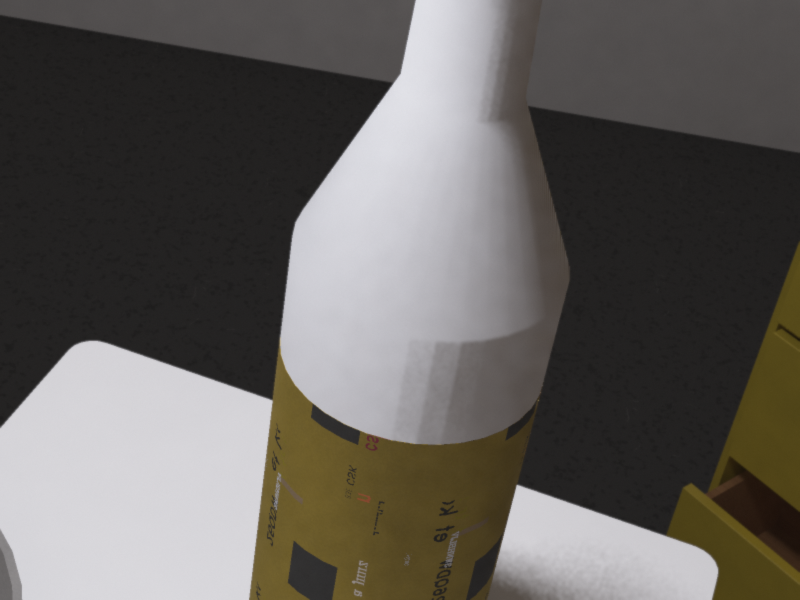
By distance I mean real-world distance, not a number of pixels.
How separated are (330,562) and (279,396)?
2.00 inches

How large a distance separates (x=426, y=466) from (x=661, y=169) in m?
2.23

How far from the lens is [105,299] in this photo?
2.11 m

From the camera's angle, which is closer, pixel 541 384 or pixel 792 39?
pixel 541 384

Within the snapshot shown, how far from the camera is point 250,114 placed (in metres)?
2.54

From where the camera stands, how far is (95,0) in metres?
2.65

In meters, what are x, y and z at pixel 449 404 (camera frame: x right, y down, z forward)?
(0.013, 0.027, 0.402)

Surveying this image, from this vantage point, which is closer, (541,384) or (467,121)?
(467,121)

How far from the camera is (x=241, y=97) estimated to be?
8.464 feet

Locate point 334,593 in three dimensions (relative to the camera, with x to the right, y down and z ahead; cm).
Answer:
(-1.9, 8.6, 44.9)

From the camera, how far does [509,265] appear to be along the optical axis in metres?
0.39

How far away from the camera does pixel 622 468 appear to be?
198.4 centimetres

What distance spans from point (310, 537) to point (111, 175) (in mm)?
1965

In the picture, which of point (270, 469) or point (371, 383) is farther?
point (270, 469)

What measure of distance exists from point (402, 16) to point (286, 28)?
0.667 ft

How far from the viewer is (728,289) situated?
7.660 ft

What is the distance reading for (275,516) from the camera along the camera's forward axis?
1.490ft

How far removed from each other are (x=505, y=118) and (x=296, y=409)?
10.3 cm

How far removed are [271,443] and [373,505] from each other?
0.04 metres

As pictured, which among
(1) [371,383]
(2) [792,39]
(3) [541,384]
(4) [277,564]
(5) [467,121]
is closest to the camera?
(5) [467,121]

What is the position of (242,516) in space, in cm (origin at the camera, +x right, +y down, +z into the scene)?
(-6.0, 8.2, 58.5)

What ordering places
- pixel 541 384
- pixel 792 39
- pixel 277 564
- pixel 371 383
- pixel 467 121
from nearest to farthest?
pixel 467 121
pixel 371 383
pixel 541 384
pixel 277 564
pixel 792 39

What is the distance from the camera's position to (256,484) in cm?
60.0
